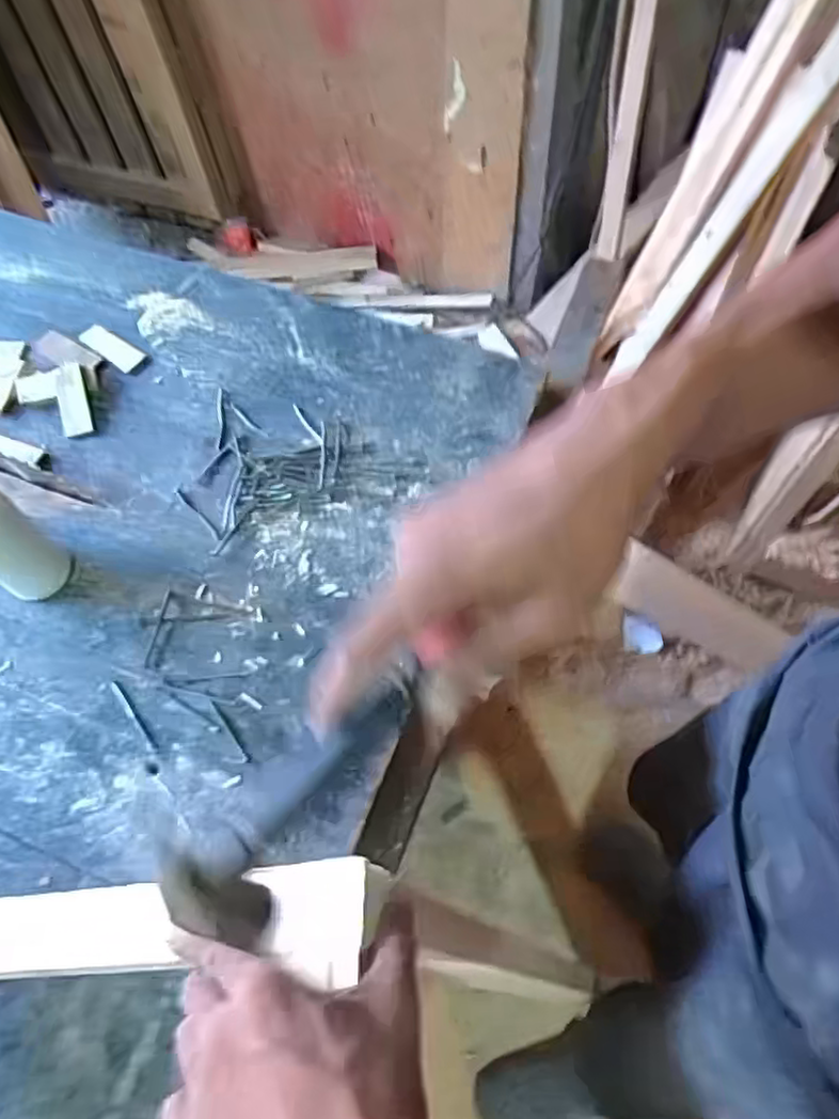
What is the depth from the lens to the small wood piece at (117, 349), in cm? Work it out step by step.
Edge pixels: (85, 330), (140, 367)
Physical size across the view ≈ 6.9 cm
Size in the image = √((140 − 85)² + (367 − 330)²) = 66 px
Focal length ≈ 710 px
Distance from the camera = focal length × physical size ÷ size in the image = 710 × 6.9 ÷ 66 = 74.2 cm
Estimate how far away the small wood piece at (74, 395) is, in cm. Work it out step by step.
Edge pixels: (66, 362), (80, 437)
Physical size across the view ≈ 7.5 cm
Size in the image = √((80 − 66)² + (437 − 362)²) = 76 px
Distance from the camera = focal length × physical size ÷ size in the image = 710 × 7.5 ÷ 76 = 70.1 cm
